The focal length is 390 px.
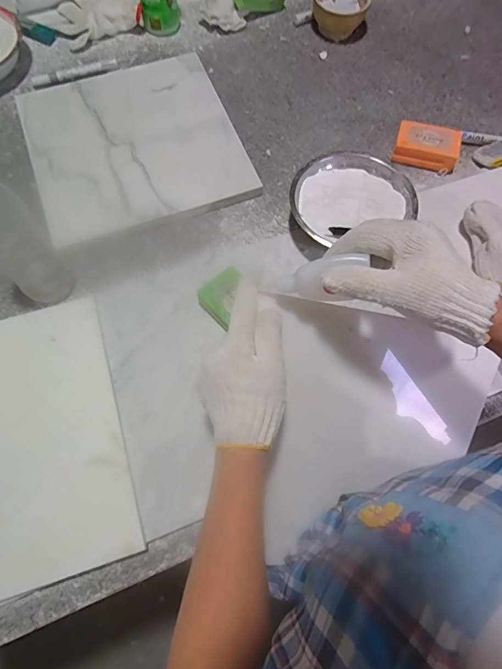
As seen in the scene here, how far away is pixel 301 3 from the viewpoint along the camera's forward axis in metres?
0.734

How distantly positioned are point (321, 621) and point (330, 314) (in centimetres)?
25.2

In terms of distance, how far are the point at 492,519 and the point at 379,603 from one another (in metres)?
0.069

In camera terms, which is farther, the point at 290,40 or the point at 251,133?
the point at 290,40

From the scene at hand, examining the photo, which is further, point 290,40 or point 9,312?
point 290,40

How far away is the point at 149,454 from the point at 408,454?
0.296 m

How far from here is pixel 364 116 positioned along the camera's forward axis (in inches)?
25.41

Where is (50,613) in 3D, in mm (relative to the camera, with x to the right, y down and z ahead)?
(-204, 285, 402)

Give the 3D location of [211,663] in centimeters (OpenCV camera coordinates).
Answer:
(-2.5, 20.9, 25.0)

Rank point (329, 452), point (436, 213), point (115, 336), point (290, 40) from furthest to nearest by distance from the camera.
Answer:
1. point (290, 40)
2. point (436, 213)
3. point (115, 336)
4. point (329, 452)

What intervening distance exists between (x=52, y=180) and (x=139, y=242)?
15.4 cm

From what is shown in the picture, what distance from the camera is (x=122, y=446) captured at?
442 mm

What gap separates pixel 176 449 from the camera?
453 mm

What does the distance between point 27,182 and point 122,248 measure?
0.187 m

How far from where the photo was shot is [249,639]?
26.5 centimetres

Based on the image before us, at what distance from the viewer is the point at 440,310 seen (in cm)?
29.5

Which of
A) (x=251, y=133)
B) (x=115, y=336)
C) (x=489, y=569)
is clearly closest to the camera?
(x=489, y=569)

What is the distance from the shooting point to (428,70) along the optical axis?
0.678m

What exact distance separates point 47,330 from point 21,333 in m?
0.030

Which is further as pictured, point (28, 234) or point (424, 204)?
point (424, 204)

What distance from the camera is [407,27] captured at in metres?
0.724

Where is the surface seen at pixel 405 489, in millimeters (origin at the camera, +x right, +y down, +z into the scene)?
(105, 105, 266)

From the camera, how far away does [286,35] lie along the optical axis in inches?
27.92
